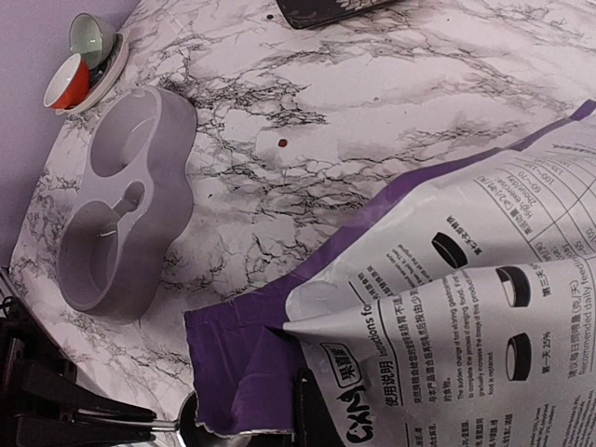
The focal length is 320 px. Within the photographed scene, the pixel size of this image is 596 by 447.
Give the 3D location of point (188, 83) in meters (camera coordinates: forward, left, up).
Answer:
(0.404, 0.142, 0.191)

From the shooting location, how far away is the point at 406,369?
103 mm

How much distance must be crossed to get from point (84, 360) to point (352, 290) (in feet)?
1.31

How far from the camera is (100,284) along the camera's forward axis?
351 millimetres

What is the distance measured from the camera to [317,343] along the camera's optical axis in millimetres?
118

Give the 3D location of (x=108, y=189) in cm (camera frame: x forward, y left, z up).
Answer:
(32.5, 20.7, 3.6)

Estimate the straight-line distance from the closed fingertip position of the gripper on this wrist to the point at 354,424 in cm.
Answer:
3.3

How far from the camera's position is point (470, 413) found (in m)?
0.09

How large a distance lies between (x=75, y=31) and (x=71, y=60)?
6.8cm

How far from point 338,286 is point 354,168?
0.17 meters

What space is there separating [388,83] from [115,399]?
1.561ft

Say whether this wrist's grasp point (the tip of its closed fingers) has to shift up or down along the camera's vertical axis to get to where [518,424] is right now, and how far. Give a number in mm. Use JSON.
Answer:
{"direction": "down", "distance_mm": 28}

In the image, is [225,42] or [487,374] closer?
[487,374]

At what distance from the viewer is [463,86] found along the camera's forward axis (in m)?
0.27

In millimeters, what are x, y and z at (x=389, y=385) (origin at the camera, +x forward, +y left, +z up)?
(105, -37, -61)

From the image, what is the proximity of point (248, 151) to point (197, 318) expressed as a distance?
0.742ft

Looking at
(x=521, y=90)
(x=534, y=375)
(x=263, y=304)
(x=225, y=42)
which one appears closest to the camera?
(x=534, y=375)

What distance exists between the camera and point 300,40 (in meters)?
0.36

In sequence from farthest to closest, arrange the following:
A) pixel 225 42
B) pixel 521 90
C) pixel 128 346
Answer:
pixel 225 42
pixel 128 346
pixel 521 90

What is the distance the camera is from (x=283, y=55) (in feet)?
1.18

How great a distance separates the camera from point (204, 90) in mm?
388

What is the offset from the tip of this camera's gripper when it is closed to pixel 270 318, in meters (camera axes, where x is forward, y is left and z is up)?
(0.045, 0.010, 0.009)

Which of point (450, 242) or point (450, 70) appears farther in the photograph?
point (450, 70)

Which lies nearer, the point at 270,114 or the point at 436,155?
the point at 436,155

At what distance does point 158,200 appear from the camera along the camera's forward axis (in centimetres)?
30.4

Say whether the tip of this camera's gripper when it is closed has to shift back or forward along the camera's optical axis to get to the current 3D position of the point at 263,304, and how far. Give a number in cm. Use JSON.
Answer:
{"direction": "forward", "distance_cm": 5.2}

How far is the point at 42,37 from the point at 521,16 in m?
0.82
